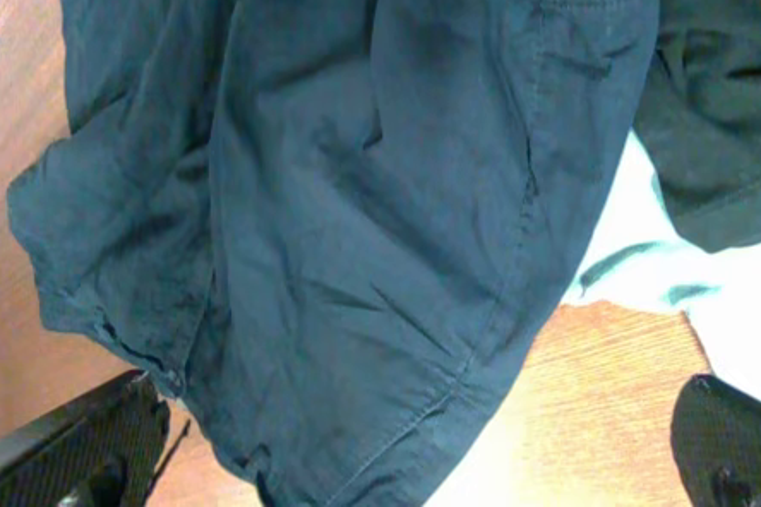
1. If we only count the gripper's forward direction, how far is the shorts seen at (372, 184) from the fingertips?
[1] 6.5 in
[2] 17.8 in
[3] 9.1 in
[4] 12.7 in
[3] 9.1 in
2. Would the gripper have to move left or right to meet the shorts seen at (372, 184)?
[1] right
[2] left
[2] left
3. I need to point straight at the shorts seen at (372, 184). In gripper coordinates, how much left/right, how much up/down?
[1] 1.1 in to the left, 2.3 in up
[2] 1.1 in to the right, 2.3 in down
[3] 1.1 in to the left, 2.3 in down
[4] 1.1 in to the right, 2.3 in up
[3] 1.1 in to the left, 2.3 in down
